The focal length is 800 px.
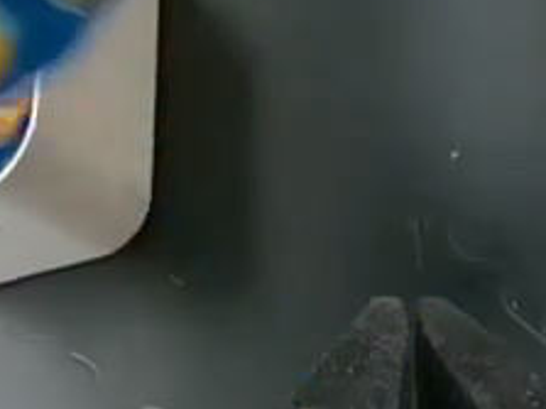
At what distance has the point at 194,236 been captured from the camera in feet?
1.10

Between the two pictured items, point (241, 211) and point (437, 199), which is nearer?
point (437, 199)

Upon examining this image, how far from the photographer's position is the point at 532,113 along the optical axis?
28.4cm

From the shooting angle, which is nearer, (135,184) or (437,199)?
(437,199)

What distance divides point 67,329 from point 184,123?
0.10 metres

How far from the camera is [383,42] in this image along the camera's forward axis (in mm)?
328

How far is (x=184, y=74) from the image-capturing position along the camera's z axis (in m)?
0.38

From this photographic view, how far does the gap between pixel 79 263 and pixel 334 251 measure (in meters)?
0.12

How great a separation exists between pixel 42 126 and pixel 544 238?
181 mm

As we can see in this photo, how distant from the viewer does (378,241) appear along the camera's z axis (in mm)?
294

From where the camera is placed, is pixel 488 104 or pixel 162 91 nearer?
pixel 488 104

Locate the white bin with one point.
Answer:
(13, 148)

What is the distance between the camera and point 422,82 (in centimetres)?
31.2

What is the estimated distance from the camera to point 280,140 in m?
0.34

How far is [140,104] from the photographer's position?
0.36 meters

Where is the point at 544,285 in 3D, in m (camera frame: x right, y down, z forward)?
(0.091, 0.027, 0.259)

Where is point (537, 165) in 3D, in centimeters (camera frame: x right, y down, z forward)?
(9.4, -1.4, 27.6)
